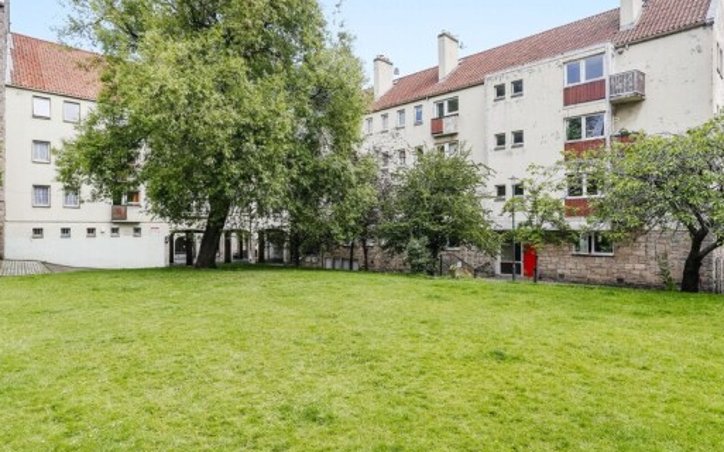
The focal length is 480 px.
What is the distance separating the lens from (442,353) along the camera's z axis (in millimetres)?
7733

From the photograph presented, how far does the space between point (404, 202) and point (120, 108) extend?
43.6 feet

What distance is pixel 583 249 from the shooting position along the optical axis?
83.4 feet

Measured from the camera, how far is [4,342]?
8477 millimetres

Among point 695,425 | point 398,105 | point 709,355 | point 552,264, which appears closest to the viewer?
point 695,425

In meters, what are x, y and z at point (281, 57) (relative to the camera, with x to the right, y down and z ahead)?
(-3.53, -7.42, 21.32)

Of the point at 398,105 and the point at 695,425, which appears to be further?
the point at 398,105

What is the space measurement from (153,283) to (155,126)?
573 cm

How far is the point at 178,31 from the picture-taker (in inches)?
784

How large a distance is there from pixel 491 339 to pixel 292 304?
5459 mm

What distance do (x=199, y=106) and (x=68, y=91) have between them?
2140 centimetres

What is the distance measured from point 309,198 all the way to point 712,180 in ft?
48.9

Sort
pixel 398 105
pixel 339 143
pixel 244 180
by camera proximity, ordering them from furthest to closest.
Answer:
pixel 398 105 → pixel 339 143 → pixel 244 180

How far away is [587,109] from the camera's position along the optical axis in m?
24.9

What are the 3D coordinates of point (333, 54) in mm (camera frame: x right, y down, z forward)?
(-1224, -7487, 21105)

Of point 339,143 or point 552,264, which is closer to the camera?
point 339,143

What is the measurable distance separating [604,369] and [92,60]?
2478 centimetres

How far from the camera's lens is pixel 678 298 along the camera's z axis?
45.0 ft

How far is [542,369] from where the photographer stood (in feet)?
22.8

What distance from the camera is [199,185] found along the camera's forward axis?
60.9ft

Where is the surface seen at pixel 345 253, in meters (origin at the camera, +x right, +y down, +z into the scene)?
(-1.23, 2.03, 35.30)

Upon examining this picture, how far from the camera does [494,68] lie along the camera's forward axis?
3160 centimetres
